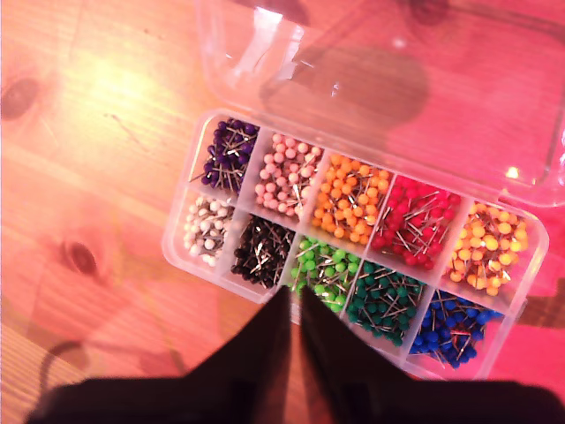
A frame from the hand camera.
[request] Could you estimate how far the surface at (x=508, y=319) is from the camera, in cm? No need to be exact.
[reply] 13 centimetres.
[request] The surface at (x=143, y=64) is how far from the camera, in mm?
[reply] 174 millimetres.
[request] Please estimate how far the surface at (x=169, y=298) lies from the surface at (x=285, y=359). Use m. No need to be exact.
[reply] 0.09 metres.
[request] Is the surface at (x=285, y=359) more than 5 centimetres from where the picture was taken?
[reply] Yes.
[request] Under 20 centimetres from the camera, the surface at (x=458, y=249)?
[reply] Yes.
